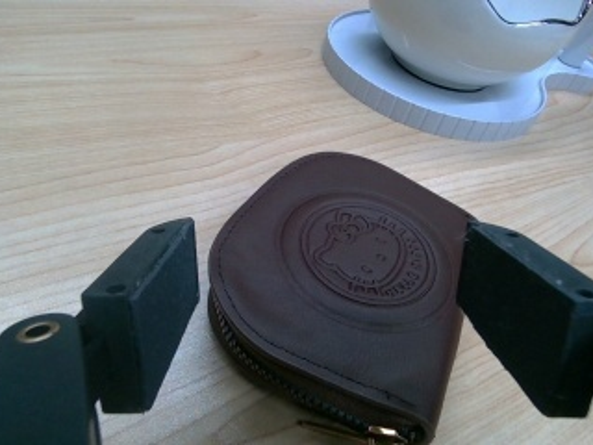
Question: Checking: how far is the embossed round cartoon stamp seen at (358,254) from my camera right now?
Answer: 142 mm

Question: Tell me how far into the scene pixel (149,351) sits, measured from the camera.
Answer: 71 mm

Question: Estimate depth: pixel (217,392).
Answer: 128 mm

